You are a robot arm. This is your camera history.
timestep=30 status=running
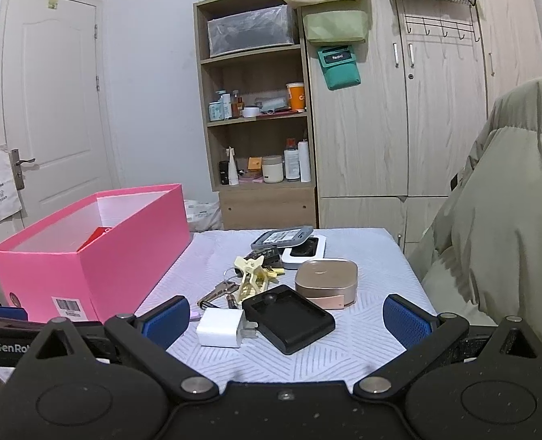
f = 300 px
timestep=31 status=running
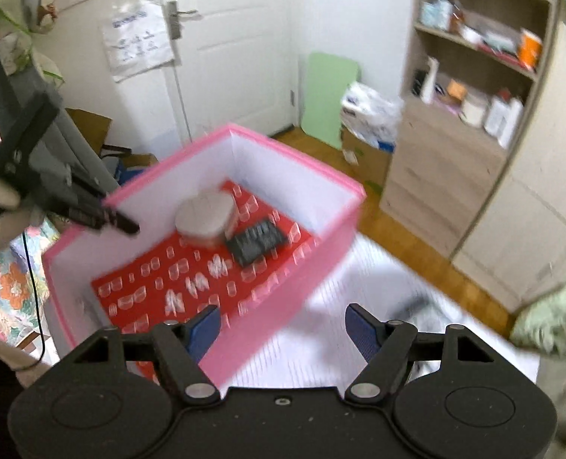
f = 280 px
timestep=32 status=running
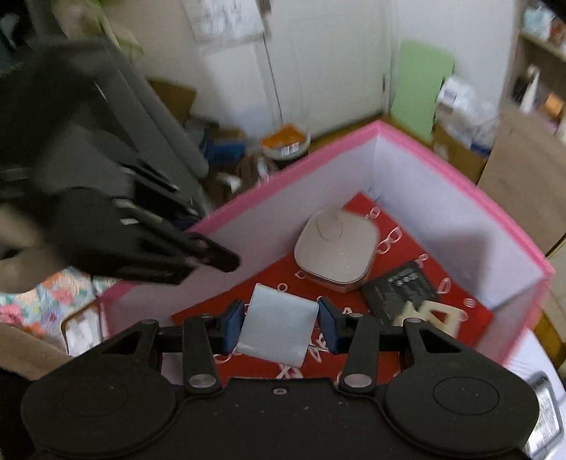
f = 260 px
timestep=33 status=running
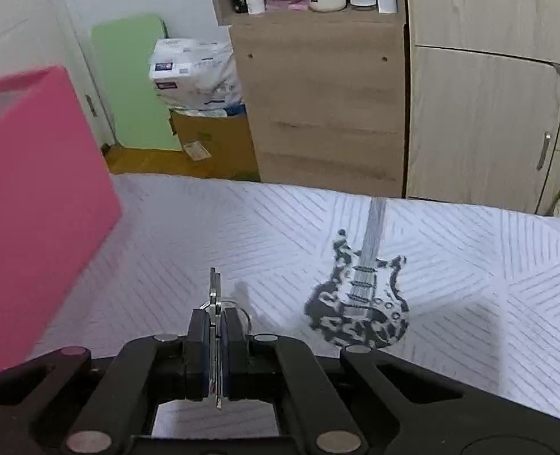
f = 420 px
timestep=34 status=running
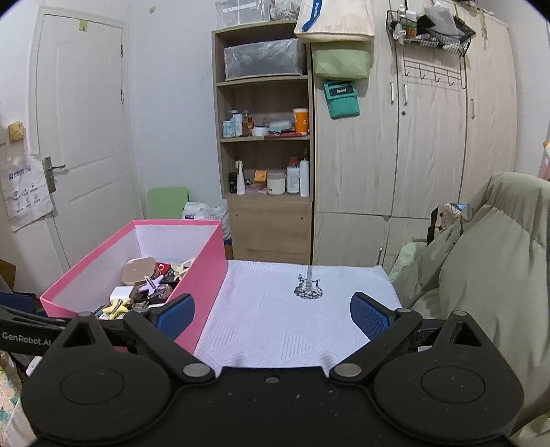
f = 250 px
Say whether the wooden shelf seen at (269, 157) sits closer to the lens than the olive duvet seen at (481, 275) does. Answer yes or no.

no

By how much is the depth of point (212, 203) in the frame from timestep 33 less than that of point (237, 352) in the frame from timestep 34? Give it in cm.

6.2 centimeters

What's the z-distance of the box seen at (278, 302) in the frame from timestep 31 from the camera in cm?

21.6 centimeters

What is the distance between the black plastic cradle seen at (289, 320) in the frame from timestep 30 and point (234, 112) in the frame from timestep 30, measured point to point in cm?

121.3 centimeters

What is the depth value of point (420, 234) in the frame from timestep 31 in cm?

119.3 centimeters

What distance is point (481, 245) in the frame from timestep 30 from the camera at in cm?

23.9 centimeters

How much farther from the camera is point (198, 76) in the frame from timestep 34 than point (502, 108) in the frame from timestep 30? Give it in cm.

106.3 centimeters

